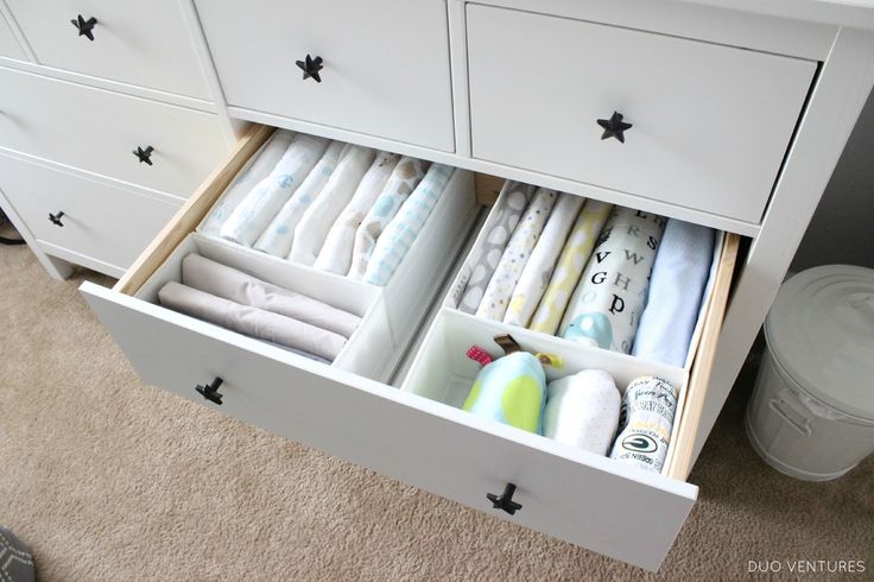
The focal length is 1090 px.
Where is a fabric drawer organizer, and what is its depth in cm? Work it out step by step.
Position in the image: (346, 291)
Edge pixels: (165, 263), (441, 279)
Span in pixels = √((441 - 165)² + (279 - 263)²) = 276 px
Physical span ≈ 34.0 cm
Depth = focal length × physical span / span in pixels = 1090 × 34.0 / 276 = 134.3 cm
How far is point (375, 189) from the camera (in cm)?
138.7
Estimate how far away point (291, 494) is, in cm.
170.5
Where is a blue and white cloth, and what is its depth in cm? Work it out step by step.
Position in the image: (675, 292)
Edge pixels: (658, 361), (692, 225)
Span in pixels = √((692 - 658)² + (361 - 225)²) = 140 px
Physical span ≈ 16.4 cm
Depth = focal length × physical span / span in pixels = 1090 × 16.4 / 140 = 127.7 cm
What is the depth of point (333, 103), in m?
1.32
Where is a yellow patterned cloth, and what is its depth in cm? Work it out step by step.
Position in the image: (570, 266)
Edge pixels: (540, 330), (600, 202)
Span in pixels = √((600 - 540)² + (330 - 202)²) = 141 px
Physical span ≈ 17.2 cm
Depth = focal length × physical span / span in pixels = 1090 × 17.2 / 141 = 133.0 cm
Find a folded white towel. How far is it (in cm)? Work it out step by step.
Position in the image: (329, 204)
Edge pixels: (295, 261), (365, 147)
Span in pixels = √((365 - 295)² + (261 - 147)²) = 134 px
Physical span ≈ 16.9 cm
Depth = focal length × physical span / span in pixels = 1090 × 16.9 / 134 = 137.5 cm
